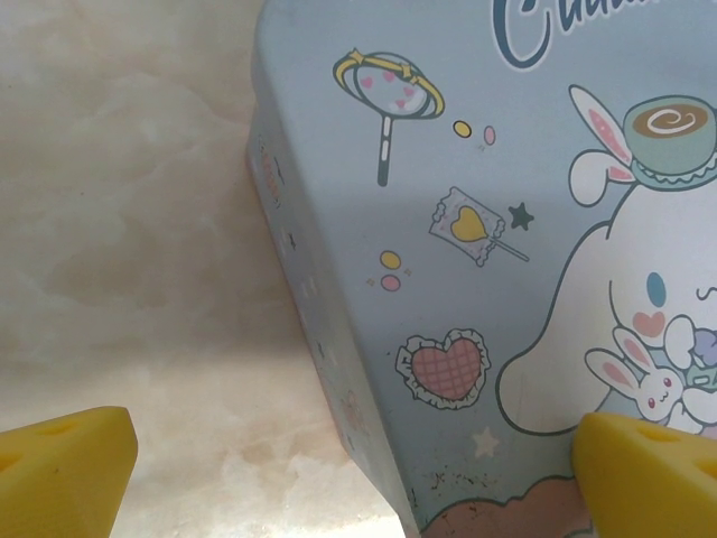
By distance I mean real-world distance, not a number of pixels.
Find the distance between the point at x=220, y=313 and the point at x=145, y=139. As the crow flies, the point at x=220, y=313 to the point at x=145, y=139 is 61 mm.
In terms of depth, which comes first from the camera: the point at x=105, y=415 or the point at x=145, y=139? From the camera's viewpoint, the closer of the point at x=105, y=415 and the point at x=145, y=139 is the point at x=105, y=415.
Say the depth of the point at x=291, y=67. The distance from the camera to the point at x=291, y=67 comes out to 79 mm.
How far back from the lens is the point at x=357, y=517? Along the camera's viewing axis, the point at x=357, y=517 is 155 mm out.
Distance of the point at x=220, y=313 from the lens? Along the camera's viewing axis, the point at x=220, y=313 is 145 mm out.
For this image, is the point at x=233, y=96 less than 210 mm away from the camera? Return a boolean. true
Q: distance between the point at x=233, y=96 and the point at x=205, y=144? The point at x=233, y=96 and the point at x=205, y=144 are 19 mm apart.
